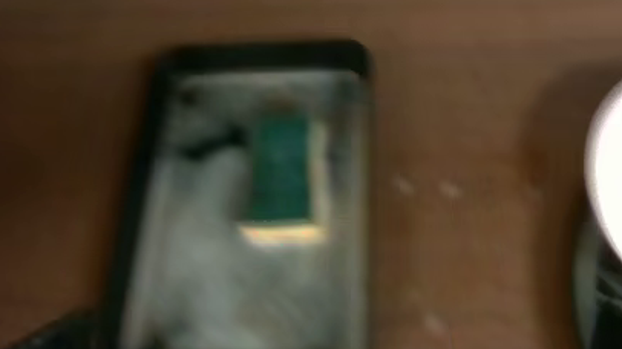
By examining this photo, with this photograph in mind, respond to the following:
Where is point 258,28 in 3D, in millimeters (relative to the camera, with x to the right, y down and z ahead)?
(-49, -137, 467)

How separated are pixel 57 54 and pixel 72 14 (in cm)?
4.9

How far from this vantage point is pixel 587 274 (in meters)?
0.334

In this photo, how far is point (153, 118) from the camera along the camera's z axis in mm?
441

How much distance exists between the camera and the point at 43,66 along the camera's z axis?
494 millimetres

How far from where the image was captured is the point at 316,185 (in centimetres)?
38.8

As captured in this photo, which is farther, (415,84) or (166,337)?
(415,84)

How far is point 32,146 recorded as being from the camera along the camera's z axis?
461 mm

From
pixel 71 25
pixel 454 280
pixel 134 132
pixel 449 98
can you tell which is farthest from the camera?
pixel 71 25

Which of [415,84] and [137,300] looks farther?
[415,84]

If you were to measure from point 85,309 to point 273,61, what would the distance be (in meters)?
0.245

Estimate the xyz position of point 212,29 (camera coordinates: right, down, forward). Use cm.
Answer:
(-9.3, -13.8, 47.6)

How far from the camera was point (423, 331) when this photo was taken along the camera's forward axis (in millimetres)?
344

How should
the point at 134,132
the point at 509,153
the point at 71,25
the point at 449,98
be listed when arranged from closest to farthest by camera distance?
the point at 509,153
the point at 449,98
the point at 134,132
the point at 71,25

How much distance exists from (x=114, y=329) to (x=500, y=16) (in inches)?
16.01

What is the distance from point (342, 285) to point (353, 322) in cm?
2.6

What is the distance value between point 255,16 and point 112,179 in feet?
0.644

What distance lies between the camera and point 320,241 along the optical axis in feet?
1.232

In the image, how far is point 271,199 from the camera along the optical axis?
0.367 metres

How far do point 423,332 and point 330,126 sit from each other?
17.5 centimetres

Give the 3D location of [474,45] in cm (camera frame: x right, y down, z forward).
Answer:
(14.3, -11.3, 42.1)

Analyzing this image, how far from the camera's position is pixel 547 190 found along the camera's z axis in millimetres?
364
